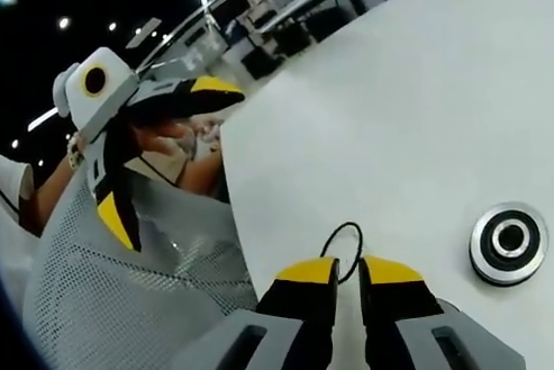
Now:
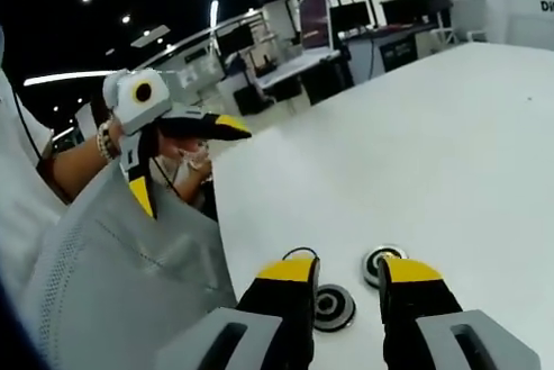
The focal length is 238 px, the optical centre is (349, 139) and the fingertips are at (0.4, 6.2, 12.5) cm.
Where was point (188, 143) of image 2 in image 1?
[165, 128]
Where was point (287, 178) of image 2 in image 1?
[307, 126]
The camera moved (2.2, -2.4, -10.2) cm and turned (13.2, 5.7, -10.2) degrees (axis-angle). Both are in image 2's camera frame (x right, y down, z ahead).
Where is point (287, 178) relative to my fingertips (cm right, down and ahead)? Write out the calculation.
In image 1: (307, 126)
Lens distortion: small
With the camera's turn undone = (307, 126) rotated by (-13.2, -5.7, 10.2) degrees = (280, 172)
Shift in x = 280 − 287 = -7 px, too small to triangulate
Depth ≈ 37.2 cm
Right of the camera ≈ -10.0 cm
Down from the camera ≈ 6.3 cm
From the fingertips = (right, down, depth) − fingertips = (-10.0, 6.3, 37.2) − (0.4, 6.2, 12.5) = (-10.4, 0.1, 24.7) cm
Between the fingers? no
